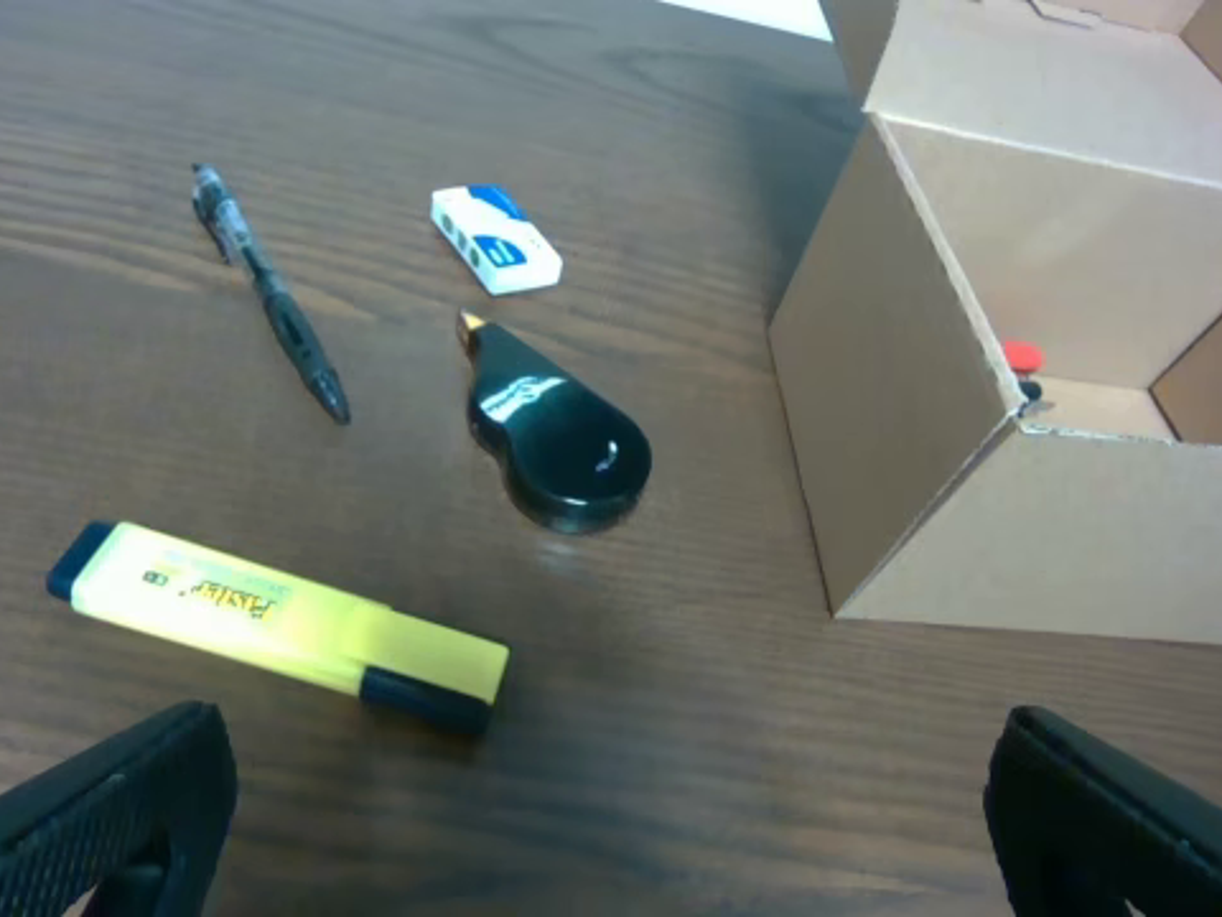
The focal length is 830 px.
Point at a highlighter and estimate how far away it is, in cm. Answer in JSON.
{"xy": [136, 576], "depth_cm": 20.6}
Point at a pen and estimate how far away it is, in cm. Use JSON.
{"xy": [217, 207], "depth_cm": 30.7}
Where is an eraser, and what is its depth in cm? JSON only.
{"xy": [505, 250], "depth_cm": 31.5}
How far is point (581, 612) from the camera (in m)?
0.244
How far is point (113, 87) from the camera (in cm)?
35.3
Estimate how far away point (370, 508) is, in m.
0.250
